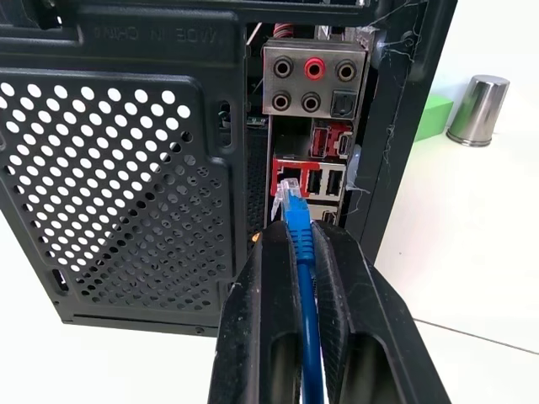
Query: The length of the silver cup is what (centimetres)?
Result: roughly 9.3 cm
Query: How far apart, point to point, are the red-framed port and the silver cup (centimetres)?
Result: roughly 41.7 cm
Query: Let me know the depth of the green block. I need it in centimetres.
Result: roughly 45.6 cm
